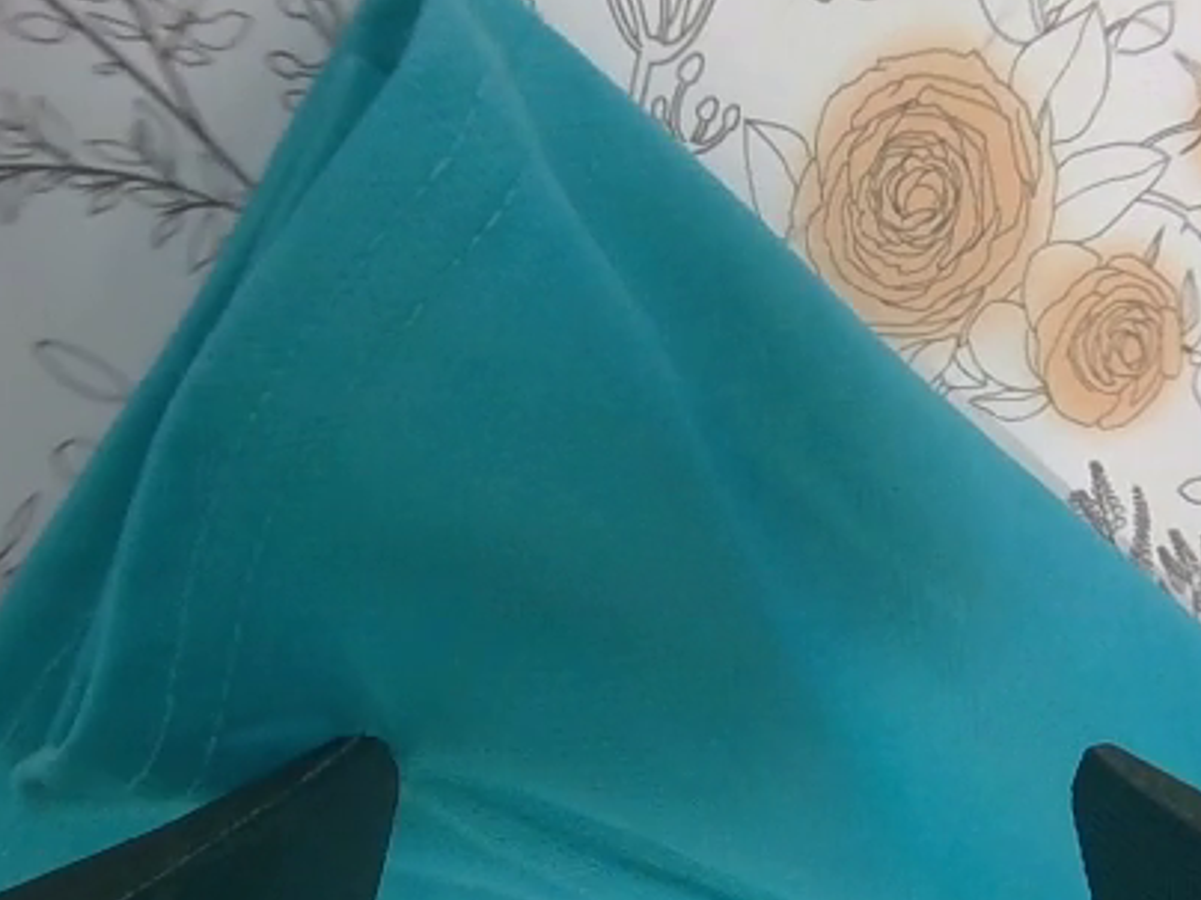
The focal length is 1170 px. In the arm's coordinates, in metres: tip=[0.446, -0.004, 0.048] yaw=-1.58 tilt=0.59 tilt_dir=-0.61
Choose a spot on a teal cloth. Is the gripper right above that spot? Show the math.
Teal cloth: at (509, 470)
Spot straight below the gripper: (677, 704)
Offset right in the picture ≈ -0.020 m
Offset up in the picture ≈ 0.036 m
Picture right, in the arm's axes = (cos(yaw), sin(yaw)) = (cos(-1.58), sin(-1.58)) = (-0.009, -1.000)
Picture up, in the arm's axes = (-sin(yaw), cos(yaw)) = (1.000, -0.009)
Move = offset right × picture right + offset up × picture up = -0.020 × (-0.009, -1.000) + 0.036 × (1.000, -0.009) = (0.036, 0.020) m
Goal = tip + move = (0.446, -0.004) + (0.036, 0.020) = (0.482, 0.016) m
Distance to move = √(0.036² + 0.020²) = 0.041 m
Lined up (within 0.02 m)? 0.041 ≥ 0.02, so no
